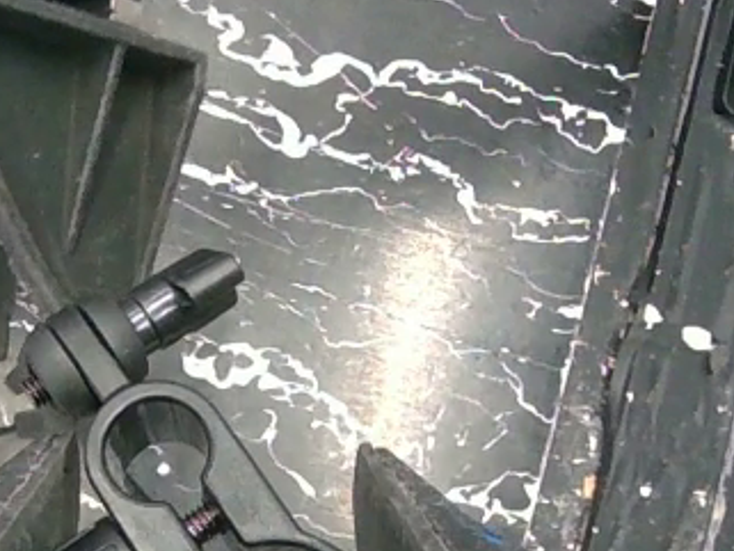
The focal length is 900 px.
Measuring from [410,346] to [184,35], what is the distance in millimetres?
209

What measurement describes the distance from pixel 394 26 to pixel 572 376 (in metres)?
0.218

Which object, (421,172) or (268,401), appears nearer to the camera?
(268,401)

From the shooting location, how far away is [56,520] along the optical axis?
12.4 cm

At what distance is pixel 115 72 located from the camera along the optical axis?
19.4 centimetres

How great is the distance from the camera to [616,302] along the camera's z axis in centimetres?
52.9

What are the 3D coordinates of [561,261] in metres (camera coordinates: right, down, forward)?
(0.106, -0.007, 0.520)

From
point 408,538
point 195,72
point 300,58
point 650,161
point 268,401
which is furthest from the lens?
point 650,161

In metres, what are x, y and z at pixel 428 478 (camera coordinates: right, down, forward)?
(0.032, 0.109, 0.480)

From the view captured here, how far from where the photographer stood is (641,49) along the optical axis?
21.83 inches

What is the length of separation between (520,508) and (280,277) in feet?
0.585

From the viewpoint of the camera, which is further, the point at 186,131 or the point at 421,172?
the point at 421,172

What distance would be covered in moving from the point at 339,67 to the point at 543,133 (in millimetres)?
120

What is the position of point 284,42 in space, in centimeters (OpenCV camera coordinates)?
(-4.6, -12.8, 50.4)

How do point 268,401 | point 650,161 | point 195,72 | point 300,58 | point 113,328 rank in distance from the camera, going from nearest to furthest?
point 113,328
point 195,72
point 268,401
point 300,58
point 650,161

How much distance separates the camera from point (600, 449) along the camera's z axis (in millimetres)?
512

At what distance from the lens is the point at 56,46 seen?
0.630ft

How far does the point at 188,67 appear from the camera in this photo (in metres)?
0.209

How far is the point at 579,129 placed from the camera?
53.6cm

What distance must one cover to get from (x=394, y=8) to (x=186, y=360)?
0.753ft

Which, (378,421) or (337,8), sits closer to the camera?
(378,421)

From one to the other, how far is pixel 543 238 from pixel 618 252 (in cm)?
4.7

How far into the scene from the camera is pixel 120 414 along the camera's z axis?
139mm
